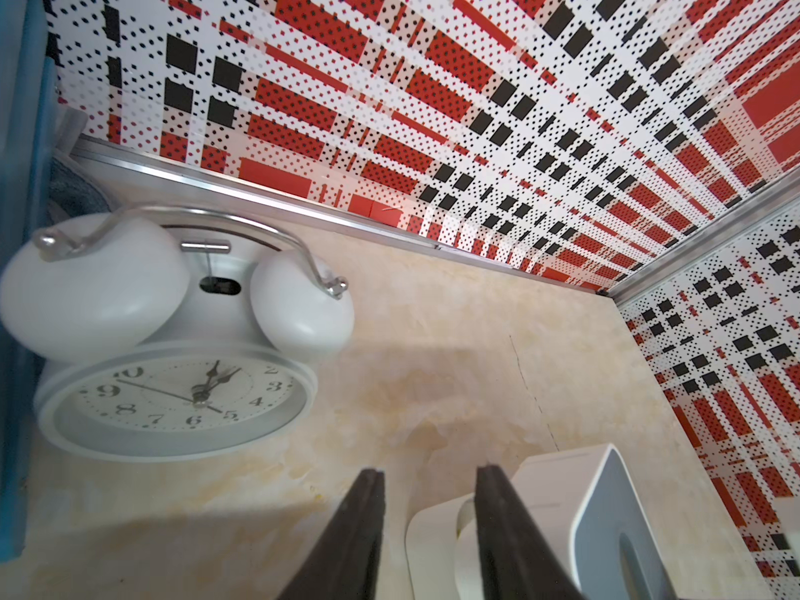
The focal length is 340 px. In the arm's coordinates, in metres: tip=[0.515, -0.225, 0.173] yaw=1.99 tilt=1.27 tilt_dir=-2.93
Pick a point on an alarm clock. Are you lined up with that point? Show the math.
Alarm clock: pixel (176, 395)
Spot straight below the gripper: (277, 558)
Error right in the picture ≈ -0.075 m
Error up in the picture ≈ 0.042 m
Picture right, in the arm's axes = (cos(yaw), sin(yaw)) = (cos(1.99), sin(1.99)) = (-0.407, 0.913)
Picture up, in the arm's axes = (-sin(yaw), cos(yaw)) = (-0.913, -0.407)
Move = error right × picture right + error up × picture up = -0.075 × (-0.407, 0.913) + 0.042 × (-0.913, -0.407) = (-0.008, -0.086) m
Goal = tip + move = (0.515, -0.225) + (-0.008, -0.086) = (0.507, -0.311) m
Length of the move = √((-0.008)² + (-0.086)²) = 0.086 m
Lined up (within 0.02 m)? 0.086 ≥ 0.02, so no
